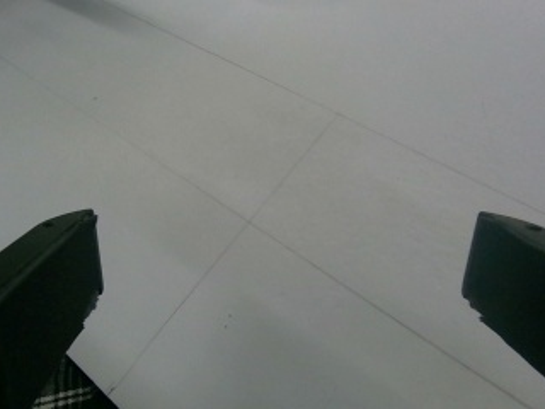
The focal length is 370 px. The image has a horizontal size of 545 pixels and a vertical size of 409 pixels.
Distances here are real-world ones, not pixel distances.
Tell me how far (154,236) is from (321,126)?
0.121 metres

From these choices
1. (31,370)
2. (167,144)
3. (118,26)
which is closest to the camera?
(31,370)

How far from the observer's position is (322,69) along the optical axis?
0.843ft

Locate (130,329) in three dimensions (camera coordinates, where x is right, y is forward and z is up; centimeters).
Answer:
(-7.2, 18.2, -6.3)

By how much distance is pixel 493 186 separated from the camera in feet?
0.693

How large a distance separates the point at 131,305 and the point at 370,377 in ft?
0.397

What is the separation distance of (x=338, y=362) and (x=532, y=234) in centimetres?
11.5

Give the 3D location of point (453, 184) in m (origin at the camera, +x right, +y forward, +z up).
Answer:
(0.100, 0.213, 0.011)

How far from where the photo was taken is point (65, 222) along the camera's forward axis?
0.079m

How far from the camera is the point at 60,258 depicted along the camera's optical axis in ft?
0.230

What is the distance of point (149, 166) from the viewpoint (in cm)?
22.6

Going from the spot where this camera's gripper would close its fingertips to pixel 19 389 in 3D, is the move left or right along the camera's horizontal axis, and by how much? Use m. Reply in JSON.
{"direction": "left", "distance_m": 0.042}

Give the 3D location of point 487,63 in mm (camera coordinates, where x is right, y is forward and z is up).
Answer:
(141, 253, 93)

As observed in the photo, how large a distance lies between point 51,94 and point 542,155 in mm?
319

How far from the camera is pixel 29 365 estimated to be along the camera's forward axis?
60mm

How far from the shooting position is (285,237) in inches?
7.94

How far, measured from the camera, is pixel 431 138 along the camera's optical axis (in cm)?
22.7

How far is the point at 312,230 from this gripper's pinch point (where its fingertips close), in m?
0.093

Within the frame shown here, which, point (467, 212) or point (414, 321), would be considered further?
point (467, 212)

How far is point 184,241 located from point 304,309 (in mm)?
74

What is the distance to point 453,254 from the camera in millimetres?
195

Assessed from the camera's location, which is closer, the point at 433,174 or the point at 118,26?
the point at 433,174

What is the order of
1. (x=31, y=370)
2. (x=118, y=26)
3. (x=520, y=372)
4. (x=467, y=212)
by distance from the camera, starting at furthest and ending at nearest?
(x=118, y=26)
(x=467, y=212)
(x=520, y=372)
(x=31, y=370)

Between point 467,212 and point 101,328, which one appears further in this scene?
point 467,212

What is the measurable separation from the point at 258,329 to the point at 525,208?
0.507 ft

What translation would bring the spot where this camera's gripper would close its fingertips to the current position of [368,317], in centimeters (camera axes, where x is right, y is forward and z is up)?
(4.5, 6.9, -4.8)

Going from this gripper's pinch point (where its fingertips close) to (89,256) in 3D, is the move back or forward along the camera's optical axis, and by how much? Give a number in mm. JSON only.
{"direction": "back", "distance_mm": 31}
